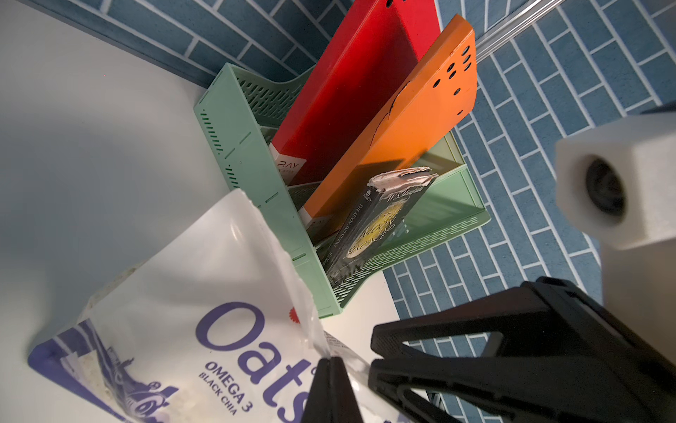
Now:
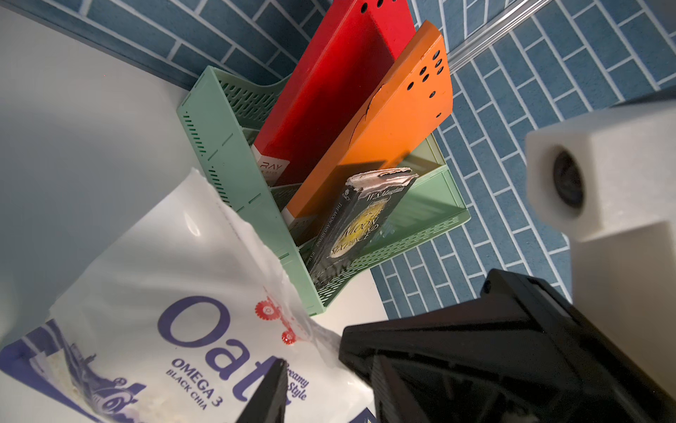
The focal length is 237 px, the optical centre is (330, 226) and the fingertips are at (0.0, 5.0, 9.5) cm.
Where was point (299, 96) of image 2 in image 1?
[320, 94]
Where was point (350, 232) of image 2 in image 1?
[368, 233]
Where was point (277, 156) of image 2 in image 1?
[294, 155]
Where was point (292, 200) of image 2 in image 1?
[310, 199]
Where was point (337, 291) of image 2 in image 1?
[353, 291]
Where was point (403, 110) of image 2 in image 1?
[427, 108]
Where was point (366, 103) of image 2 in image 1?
[390, 101]
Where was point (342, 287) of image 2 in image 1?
[357, 287]
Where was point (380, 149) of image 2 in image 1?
[400, 148]
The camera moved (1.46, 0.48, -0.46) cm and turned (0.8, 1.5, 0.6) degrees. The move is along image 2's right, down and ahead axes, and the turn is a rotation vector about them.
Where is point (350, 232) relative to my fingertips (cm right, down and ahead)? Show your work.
Match in image 1: (368, 233)
Lens distortion: small
Corrected for the turn = (368, 233) rotated by (-0.8, -1.5, -0.6) degrees = (362, 236)
Parallax in x = 362 - 350 = 12 px
Pixels from centre = 362 - 330 = 32 px
Depth = (focal length * move right - pixels from centre * move ahead) / parallax = (237 * 1.46 - 32 * (-0.46)) / 12 = (346.02 - (-14.72)) / 12 = 360.74 / 12 = 30.1 cm
Right of the camera = (x - centre x) * depth / focal length = (350 - 330) * 30.1 / 237 = 2.5 cm
Down from the camera = (y - centre y) * depth / focal length = (232 - 226) * 30.1 / 237 = 0.8 cm
From the fingertips = (right, down, depth) - fingertips = (2.5, 0.8, 30.1) - (0.0, 5.0, 9.5) = (2.5, -4.2, 20.6) cm
Between the fingers? no
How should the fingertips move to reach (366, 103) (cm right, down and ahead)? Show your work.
Match in image 1: (390, 101)
Lens distortion: small
Corrected for the turn = (390, 101) rotated by (-0.8, -1.5, -0.6) degrees = (382, 105)
Parallax in x = 382 - 366 = 16 px
Pixels from centre = 382 - 330 = 52 px
Depth = (focal length * move right - pixels from centre * move ahead) / parallax = (237 * 1.46 - 52 * (-0.46)) / 16 = (346.02 - (-23.92)) / 16 = 369.94 / 16 = 23.1 cm
Right of the camera ≈ 3.5 cm
Down from the camera ≈ -11.2 cm
From the fingertips = (right, down, depth) - fingertips = (3.5, -11.2, 23.1) - (0.0, 5.0, 9.5) = (3.5, -16.2, 13.6) cm
Between the fingers? no
